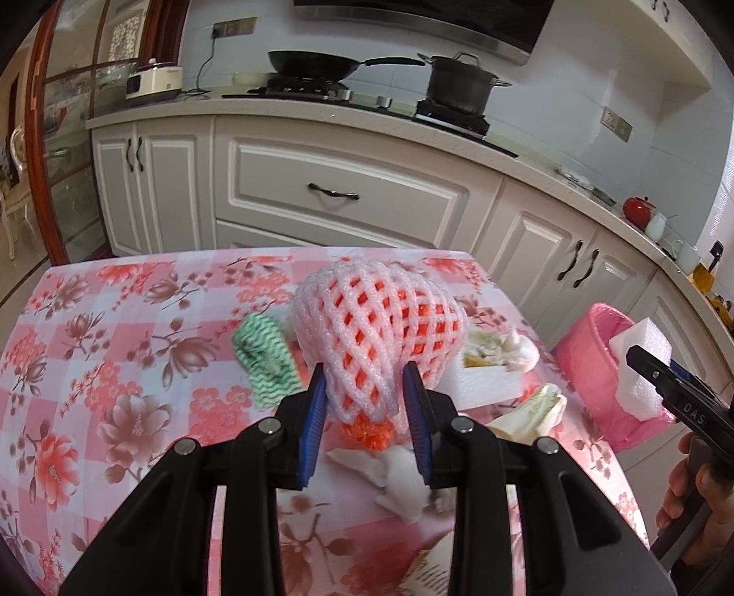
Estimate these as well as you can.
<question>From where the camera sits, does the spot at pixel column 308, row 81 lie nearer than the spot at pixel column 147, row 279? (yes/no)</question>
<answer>no</answer>
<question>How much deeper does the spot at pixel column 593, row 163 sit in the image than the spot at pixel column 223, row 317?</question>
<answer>57.6 cm</answer>
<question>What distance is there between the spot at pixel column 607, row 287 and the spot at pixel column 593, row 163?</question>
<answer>67.9 cm</answer>
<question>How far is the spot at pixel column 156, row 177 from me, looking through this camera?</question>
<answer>71.8 cm</answer>
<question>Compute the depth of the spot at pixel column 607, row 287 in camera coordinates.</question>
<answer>63.2 cm</answer>
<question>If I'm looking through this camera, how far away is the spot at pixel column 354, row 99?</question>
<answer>64.0 cm</answer>
